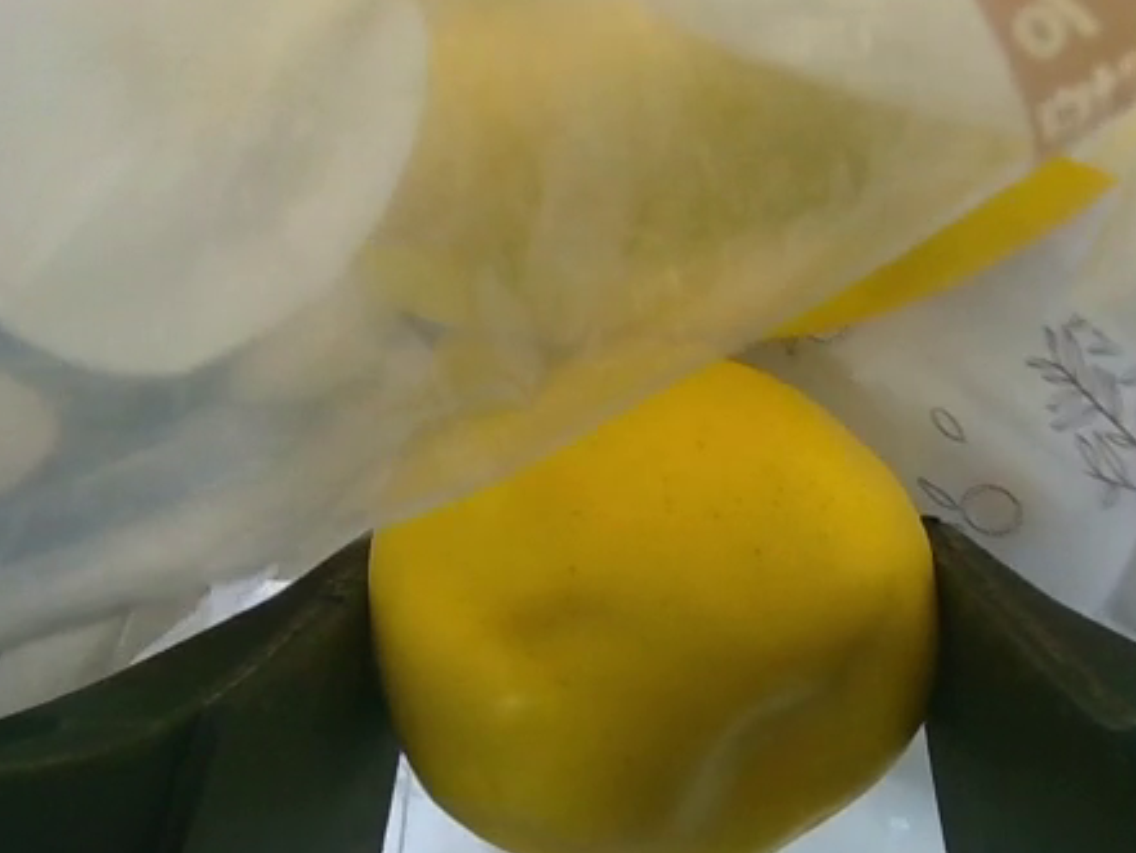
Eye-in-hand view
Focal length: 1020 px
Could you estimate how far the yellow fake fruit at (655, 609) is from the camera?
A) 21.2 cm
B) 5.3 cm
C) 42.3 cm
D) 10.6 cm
D
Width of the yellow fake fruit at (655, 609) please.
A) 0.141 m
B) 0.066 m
B
